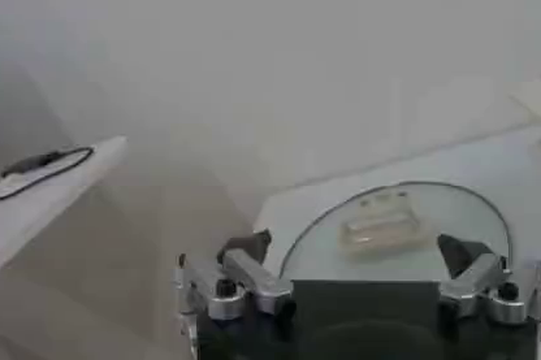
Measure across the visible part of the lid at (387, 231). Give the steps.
Actual size ≈ 27.7 cm
Edge pixels: (306, 231), (507, 231)
Size in the image = 507 - 306 = 201 px
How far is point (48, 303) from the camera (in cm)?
100.4
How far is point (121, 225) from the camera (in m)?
0.87
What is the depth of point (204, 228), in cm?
84.9
